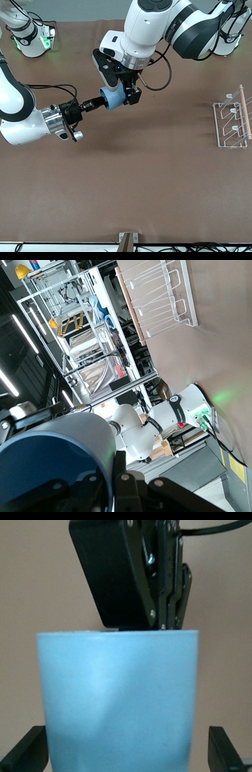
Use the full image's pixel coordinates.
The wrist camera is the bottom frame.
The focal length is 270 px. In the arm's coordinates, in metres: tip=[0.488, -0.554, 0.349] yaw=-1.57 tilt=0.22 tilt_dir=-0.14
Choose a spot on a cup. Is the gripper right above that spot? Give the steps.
Cup: at (118, 715)
Going straight down, the gripper lands at: (128, 743)
Error right in the image ≈ -0.002 m
Error up in the image ≈ 0.023 m
Image right, in the arm's axes = (cos(yaw), sin(yaw)) = (cos(-1.57), sin(-1.57)) = (0.001, -1.000)
Image up, in the arm's axes = (-sin(yaw), cos(yaw)) = (1.000, 0.001)
Move = error right × image right + error up × image up = -0.002 × (0.001, -1.000) + 0.023 × (1.000, 0.001) = (0.023, 0.002) m
Goal = tip + move = (0.488, -0.554) + (0.023, 0.002) = (0.511, -0.552) m
Length of the move = √(0.023² + 0.002²) = 0.023 m
Lined up (within 0.02 m)? 0.023 ≥ 0.02, so no
